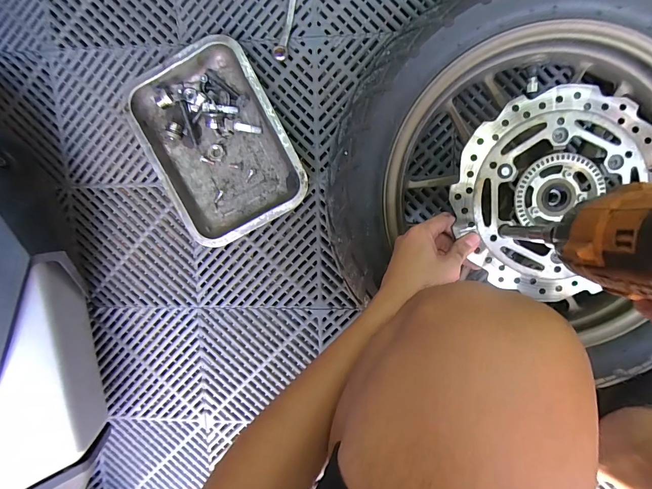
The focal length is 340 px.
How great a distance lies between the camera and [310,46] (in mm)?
475

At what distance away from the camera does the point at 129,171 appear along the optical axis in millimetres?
521

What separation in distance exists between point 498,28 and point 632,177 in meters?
0.22

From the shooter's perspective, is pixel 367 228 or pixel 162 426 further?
pixel 162 426

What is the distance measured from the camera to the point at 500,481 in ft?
0.50

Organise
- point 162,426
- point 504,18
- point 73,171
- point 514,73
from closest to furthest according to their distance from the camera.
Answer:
1. point 504,18
2. point 514,73
3. point 73,171
4. point 162,426

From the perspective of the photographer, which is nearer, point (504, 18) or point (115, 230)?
point (504, 18)

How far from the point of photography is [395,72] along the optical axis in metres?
0.37

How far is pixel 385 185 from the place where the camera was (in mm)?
405

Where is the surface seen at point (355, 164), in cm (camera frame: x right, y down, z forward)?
(3.4, -9.3, 38.9)

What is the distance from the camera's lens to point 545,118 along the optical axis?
0.37 metres

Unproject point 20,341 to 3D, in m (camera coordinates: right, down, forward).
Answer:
(-0.358, 0.114, 0.395)

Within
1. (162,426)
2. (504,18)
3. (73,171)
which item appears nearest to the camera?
(504,18)

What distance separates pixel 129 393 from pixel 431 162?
0.62 meters

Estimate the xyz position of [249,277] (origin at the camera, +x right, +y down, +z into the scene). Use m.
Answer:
(-0.122, 0.053, 0.536)

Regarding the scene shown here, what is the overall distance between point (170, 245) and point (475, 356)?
0.49 m

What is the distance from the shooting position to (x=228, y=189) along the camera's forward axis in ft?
1.66

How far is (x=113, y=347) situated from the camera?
0.57 meters

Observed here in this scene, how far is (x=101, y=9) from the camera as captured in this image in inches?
18.97

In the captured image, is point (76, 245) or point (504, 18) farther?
point (76, 245)

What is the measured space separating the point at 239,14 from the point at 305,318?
1.491 feet

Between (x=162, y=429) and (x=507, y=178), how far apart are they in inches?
26.06

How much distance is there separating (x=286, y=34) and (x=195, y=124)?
0.18 metres
